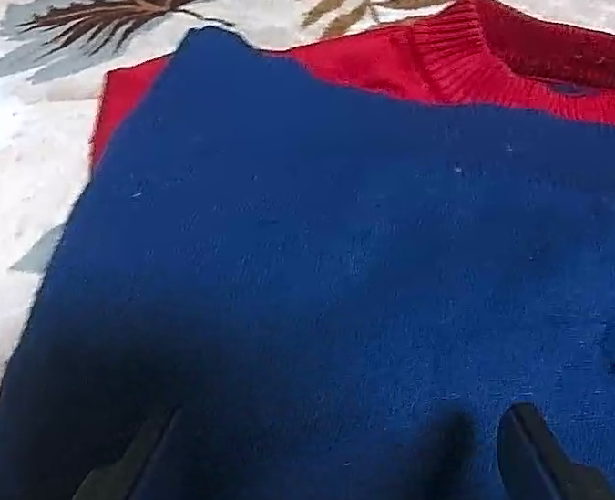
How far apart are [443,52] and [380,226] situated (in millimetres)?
117

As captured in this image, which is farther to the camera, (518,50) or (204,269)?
(518,50)

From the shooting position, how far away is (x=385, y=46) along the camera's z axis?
0.251 meters

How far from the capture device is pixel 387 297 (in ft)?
0.523

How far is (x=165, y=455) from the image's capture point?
3.96 inches

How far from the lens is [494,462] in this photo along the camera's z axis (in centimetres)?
13.0

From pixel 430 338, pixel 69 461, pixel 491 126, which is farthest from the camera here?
pixel 491 126

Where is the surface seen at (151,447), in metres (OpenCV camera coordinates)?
(-0.030, 0.037, 0.099)

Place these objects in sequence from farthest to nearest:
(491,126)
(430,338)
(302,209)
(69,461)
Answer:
(491,126) → (302,209) → (430,338) → (69,461)

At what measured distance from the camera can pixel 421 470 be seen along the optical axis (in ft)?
0.428

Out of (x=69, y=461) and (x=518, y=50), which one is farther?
(x=518, y=50)

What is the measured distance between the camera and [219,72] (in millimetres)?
219

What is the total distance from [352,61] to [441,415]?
0.563 ft

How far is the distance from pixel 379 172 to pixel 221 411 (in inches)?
3.83

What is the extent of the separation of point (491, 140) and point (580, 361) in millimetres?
101

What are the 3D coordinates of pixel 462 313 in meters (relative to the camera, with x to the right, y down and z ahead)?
(0.044, 0.018, 0.156)

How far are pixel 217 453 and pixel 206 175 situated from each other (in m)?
0.094

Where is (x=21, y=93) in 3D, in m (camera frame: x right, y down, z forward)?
(-0.154, -0.084, 0.265)

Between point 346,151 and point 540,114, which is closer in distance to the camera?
point 346,151

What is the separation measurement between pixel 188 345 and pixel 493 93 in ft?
0.587

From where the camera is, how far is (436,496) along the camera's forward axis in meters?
0.126

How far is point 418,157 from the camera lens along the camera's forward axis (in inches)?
7.84

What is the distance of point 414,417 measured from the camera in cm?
13.9
